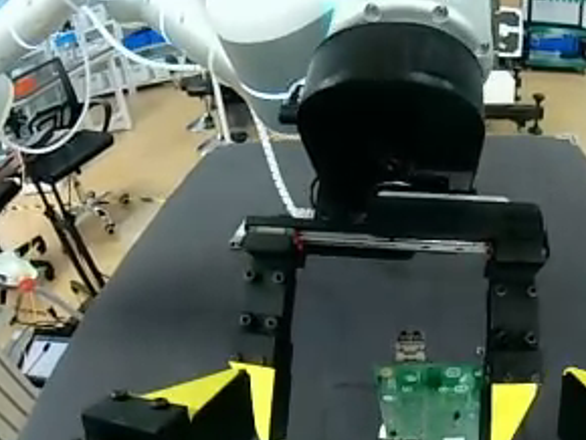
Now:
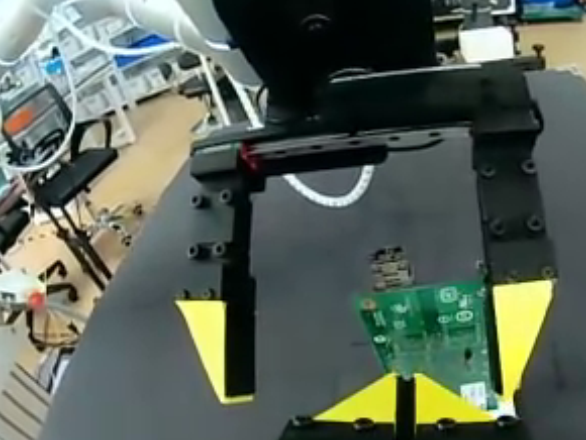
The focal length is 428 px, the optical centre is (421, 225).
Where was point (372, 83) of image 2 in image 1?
[416, 203]
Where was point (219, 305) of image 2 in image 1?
[270, 371]
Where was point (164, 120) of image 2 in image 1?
[162, 111]
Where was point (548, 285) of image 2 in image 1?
[534, 387]
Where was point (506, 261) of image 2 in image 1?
[505, 365]
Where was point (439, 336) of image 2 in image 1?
[436, 398]
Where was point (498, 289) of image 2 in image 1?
[496, 386]
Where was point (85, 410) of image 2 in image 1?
[77, 410]
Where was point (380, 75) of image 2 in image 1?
[423, 196]
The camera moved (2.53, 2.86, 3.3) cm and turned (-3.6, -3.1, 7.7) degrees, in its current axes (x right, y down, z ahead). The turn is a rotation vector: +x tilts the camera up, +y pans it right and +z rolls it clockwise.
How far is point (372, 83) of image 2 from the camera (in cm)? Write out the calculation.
In image 1: (416, 203)
Lens distortion: too large to triangulate
Estimated depth ≈ 15.1 cm
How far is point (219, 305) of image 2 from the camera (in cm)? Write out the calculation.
In image 1: (270, 371)
Lens distortion: too large to triangulate
Estimated depth ≈ 13.2 cm
